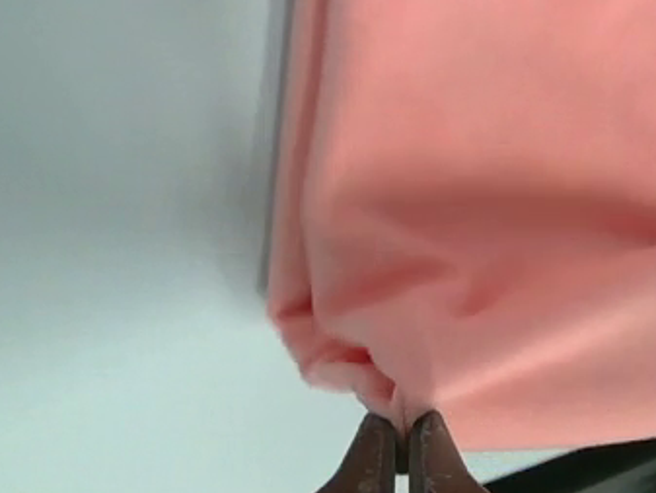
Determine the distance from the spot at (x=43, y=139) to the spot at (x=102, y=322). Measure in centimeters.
4.3
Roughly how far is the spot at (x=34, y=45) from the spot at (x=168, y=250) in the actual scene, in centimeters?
4.8
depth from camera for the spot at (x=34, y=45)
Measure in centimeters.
13.1
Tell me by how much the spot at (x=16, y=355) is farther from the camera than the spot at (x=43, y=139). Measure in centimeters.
2.1
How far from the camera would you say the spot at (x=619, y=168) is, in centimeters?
20.8
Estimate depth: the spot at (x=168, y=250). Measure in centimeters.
16.4
